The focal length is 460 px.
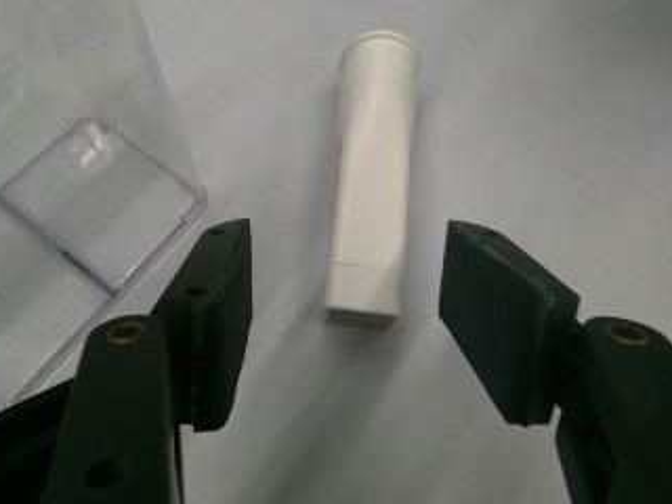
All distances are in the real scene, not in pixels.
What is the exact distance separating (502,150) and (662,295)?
65 millimetres

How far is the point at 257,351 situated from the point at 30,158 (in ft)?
0.33

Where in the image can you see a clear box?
(7, 179)

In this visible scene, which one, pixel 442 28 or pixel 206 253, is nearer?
pixel 206 253

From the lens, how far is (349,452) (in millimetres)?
116

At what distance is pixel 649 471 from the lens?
0.05 meters

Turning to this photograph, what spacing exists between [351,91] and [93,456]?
0.12 meters

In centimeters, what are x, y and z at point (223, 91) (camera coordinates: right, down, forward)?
(-4.0, -5.8, 16.2)

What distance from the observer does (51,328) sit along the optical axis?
0.12m

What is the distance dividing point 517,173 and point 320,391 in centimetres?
9.6

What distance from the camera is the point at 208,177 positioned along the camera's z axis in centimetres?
14.7

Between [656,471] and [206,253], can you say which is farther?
[206,253]

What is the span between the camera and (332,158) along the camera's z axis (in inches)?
6.00

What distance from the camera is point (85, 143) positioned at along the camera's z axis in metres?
0.15

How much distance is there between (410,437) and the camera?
0.12 m

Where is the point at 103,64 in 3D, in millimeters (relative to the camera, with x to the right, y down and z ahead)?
(-86, -69, 164)

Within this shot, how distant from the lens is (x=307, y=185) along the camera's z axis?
147 mm

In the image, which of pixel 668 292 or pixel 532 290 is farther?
pixel 668 292
